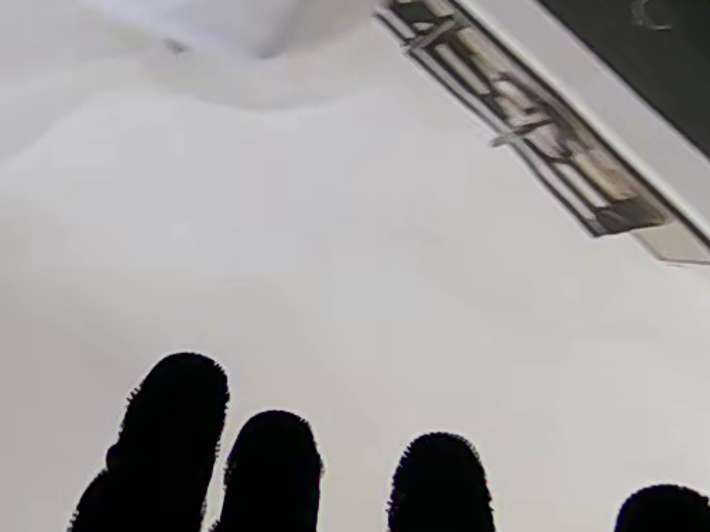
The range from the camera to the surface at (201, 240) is 0.465 meters.
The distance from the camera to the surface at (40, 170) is 0.455 meters.
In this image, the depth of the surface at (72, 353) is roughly 0.431 meters.
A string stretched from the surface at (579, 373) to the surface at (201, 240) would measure 0.227 meters.
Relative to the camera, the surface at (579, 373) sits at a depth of 0.476 meters.
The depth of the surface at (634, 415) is 0.473 meters.
